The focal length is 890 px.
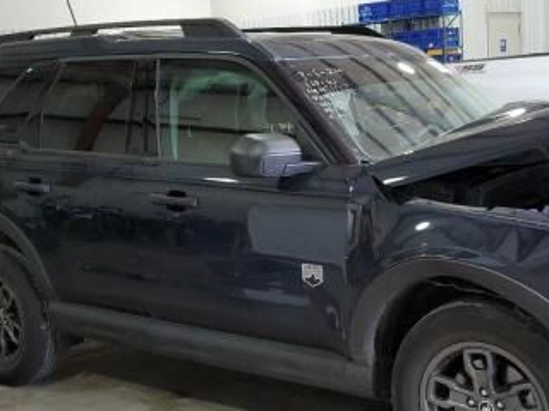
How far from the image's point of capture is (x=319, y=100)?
3492mm

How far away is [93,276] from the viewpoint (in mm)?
4212

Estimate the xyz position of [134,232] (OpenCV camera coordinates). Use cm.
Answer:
(-61, 12, 397)

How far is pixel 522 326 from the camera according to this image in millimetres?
2808

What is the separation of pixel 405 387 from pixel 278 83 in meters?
1.29

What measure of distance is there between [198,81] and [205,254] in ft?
2.47

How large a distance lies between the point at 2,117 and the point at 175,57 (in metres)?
1.27

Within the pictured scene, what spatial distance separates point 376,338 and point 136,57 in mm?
1767

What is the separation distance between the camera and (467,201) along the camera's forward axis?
330cm

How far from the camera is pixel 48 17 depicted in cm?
1735

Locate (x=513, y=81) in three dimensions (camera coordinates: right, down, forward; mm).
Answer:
(2219, -1156, 8131)

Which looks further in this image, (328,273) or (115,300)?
(115,300)

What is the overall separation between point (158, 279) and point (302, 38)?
1.24 m

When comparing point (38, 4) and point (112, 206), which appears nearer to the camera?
point (112, 206)

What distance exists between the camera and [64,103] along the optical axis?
4.44 metres

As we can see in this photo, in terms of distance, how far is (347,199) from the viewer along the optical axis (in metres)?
3.22

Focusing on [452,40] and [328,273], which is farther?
[452,40]

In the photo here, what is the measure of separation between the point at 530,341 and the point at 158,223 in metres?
1.74

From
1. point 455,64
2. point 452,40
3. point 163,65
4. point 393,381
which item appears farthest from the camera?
point 452,40

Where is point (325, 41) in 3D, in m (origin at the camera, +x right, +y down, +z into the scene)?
(0.23, -0.74, 4.04)

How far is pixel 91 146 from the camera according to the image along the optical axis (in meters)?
4.24

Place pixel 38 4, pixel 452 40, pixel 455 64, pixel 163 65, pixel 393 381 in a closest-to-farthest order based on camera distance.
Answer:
pixel 393 381 → pixel 163 65 → pixel 455 64 → pixel 452 40 → pixel 38 4

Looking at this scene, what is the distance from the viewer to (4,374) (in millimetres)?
4783
